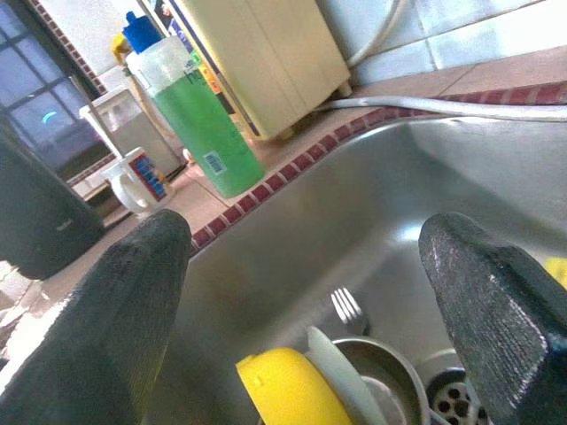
I'm trying to figure out if the surface at <557, 31> or the surface at <472, 26> is closer to the camera. Which? Answer in a sentence. The surface at <557, 31> is nearer the lens.
Of the surface at <287, 336> and the surface at <488, 391>, which sits deeper in the scene? Answer in a sentence. I think the surface at <287, 336>.
Could you estimate how far the surface at <478, 374> is from the camera? Round it. Tell me briefly. Roughly 7 cm from the viewpoint.
The surface at <487, 309> is less than 10 cm from camera, true? Return a boolean. true
Depth of the surface at <527, 274> from the viewer? Round it. Answer in a sentence. It's 7 cm away.
In the actual world, the surface at <478, 374> is how far from the surface at <472, 26>? Round it. Answer in a sentence. It's about 33 cm.
how far the surface at <287, 336> from the surface at <557, 31>
Round it. Tell me briefly. Just about 35 cm.
